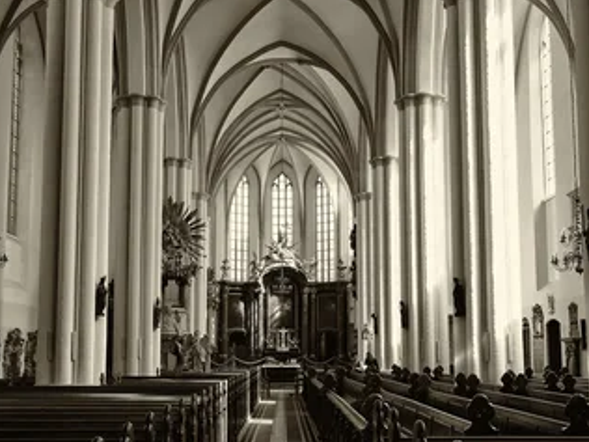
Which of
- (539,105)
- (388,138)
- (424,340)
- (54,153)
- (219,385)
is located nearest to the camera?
(219,385)

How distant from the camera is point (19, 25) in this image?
752 inches

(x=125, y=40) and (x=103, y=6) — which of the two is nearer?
(x=103, y=6)

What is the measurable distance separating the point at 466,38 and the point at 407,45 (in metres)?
5.33

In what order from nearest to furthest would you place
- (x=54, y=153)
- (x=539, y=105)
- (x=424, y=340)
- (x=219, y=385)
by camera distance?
(x=219, y=385) → (x=54, y=153) → (x=424, y=340) → (x=539, y=105)

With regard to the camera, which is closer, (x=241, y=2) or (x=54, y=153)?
(x=54, y=153)

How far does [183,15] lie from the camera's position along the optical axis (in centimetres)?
2000

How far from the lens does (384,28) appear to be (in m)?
19.7

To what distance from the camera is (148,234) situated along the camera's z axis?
17.7 metres

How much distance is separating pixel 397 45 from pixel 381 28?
869mm

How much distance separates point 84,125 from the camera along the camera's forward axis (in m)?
12.3

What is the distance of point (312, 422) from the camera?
51.7ft

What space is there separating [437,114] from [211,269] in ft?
70.0

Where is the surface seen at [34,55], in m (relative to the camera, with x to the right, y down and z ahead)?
(-6.65, -4.22, 20.21)

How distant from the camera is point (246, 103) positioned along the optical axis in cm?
3316

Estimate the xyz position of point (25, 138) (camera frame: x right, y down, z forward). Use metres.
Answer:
(-6.78, -2.05, 19.78)

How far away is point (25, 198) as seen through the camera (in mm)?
19690

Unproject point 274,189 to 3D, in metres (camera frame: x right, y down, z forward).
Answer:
(-1.09, -1.72, 43.35)

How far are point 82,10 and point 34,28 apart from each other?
8.21 meters

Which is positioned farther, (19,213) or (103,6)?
(19,213)

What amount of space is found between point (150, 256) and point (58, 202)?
5.89 m

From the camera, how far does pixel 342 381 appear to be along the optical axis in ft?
51.9

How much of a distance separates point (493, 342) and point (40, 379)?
6969 mm
